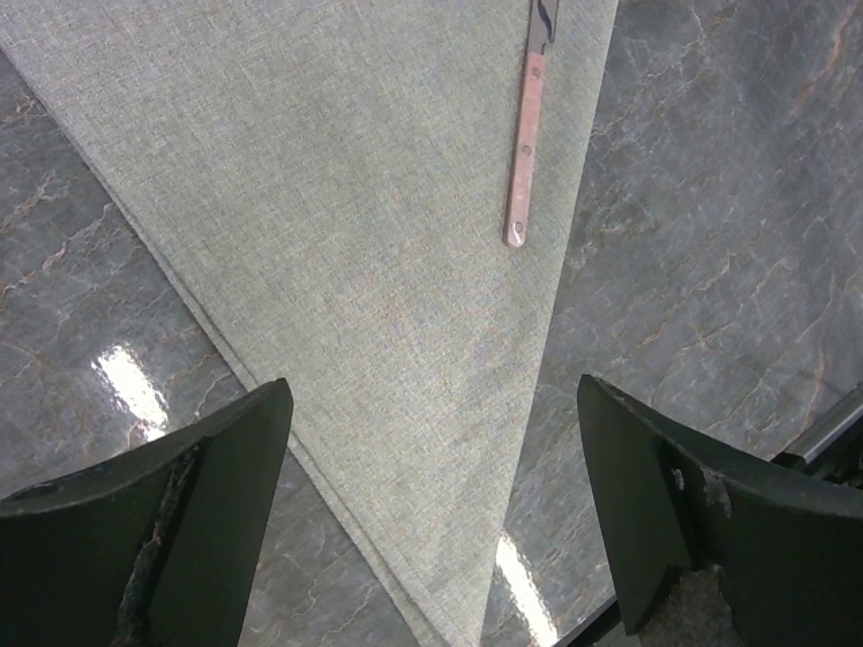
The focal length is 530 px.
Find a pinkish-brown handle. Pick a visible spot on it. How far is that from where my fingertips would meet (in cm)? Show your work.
Where the fingertips would meet: pixel (433, 392), depth ≈ 14.9 cm
Pinkish-brown handle: pixel (534, 61), depth ≈ 31.4 cm
Forward = object depth − fingertip depth = 31.4 − 14.9 = 16.5 cm
Right of the fingertips ≈ 5.9 cm
Down from the fingertips ≈ -17.7 cm
Straight-line distance = √(forward² + right² + down²) = √(16.5² + 5.9² + (-17.7)²) = 24.9 cm
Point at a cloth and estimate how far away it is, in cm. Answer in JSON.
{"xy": [304, 154], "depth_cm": 27.1}
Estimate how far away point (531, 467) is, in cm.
35.2
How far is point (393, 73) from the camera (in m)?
0.28
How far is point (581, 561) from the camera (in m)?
0.38
